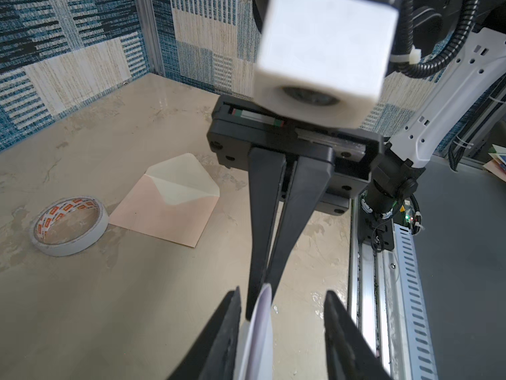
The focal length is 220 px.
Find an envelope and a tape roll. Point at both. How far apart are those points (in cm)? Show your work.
Envelope: pixel (165, 209), depth ~ 42.2 cm
Tape roll: pixel (67, 205), depth ~ 37.9 cm
Difference in the image plane ~ 14.4 cm
Depth difference = 42.2 - 37.9 = 4.3 cm
Distance = sqrt(difference in the image plane**2 + depth difference**2) = sqrt(14.4**2 + 4.3**2) = 15.0 cm
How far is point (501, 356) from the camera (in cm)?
34.9
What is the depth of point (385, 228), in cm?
46.8
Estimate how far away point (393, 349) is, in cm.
33.2
